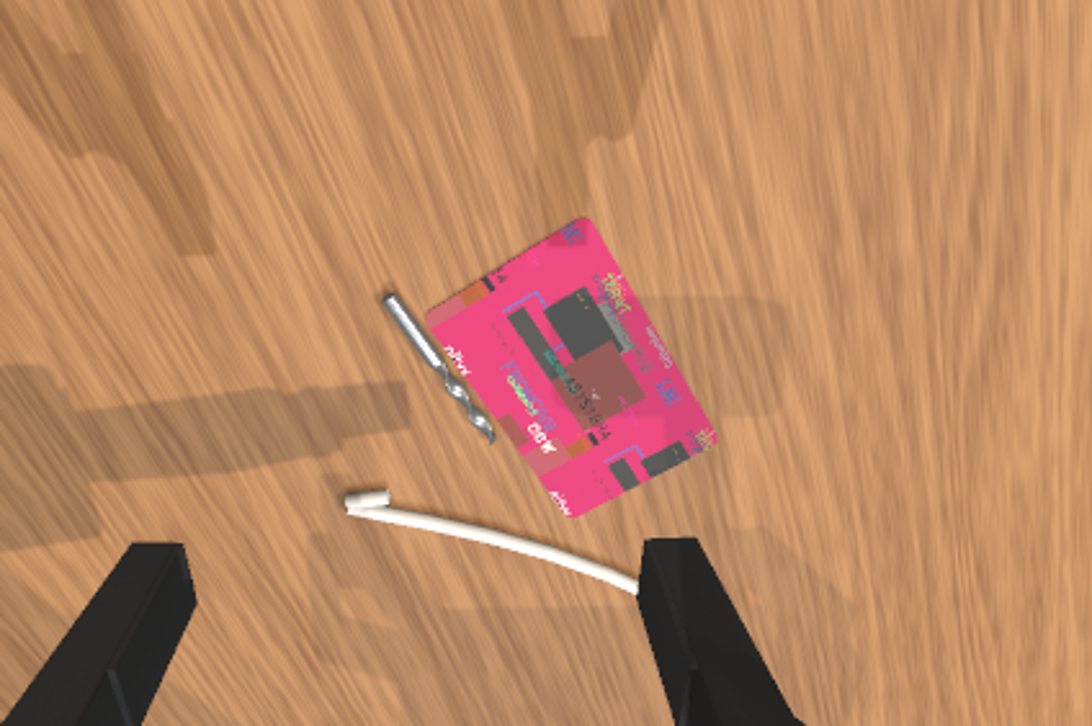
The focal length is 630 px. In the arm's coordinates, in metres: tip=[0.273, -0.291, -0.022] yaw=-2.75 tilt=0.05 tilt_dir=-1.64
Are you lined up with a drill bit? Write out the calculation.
Drill bit: at (436, 361)
Spot straight below the gripper: (426, 390)
Offset right in the image ≈ 0.003 m
Offset up in the image ≈ 0.012 m
Image right, in the arm's axes = (cos(yaw), sin(yaw)) = (cos(-2.75), sin(-2.75)) = (-0.924, -0.382)
Image up, in the arm's axes = (-sin(yaw), cos(yaw)) = (0.382, -0.924)
Move = offset right × image right + offset up × image up = 0.003 × (-0.924, -0.382) + 0.012 × (0.382, -0.924) = (0.002, -0.012) m
New position = tip + move = (0.273, -0.291) + (0.002, -0.012) = (0.275, -0.303) m
Distance to move = √(0.002² + (-0.012)²) = 0.012 m
Lined up (within 0.02 m)? 0.012 < 0.02, so yes
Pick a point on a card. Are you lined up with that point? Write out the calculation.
Card: at (573, 369)
Spot straight below the gripper: (426, 390)
Offset right in the image ≈ 0.043 m
Offset up in the image ≈ 0.006 m
Image right, in the arm's axes = (cos(yaw), sin(yaw)) = (cos(-2.75), sin(-2.75)) = (-0.924, -0.382)
Image up, in the arm's axes = (-sin(yaw), cos(yaw)) = (0.382, -0.924)
Move = offset right × image right + offset up × image up = 0.043 × (-0.924, -0.382) + 0.006 × (0.382, -0.924) = (-0.037, -0.022) m
New position = tip + move = (0.273, -0.291) + (-0.037, -0.022) = (0.236, -0.313) m
Distance to move = √((-0.037)² + (-0.022)²) = 0.043 m
Lined up (within 0.02 m)? 0.043 ≥ 0.02, so no
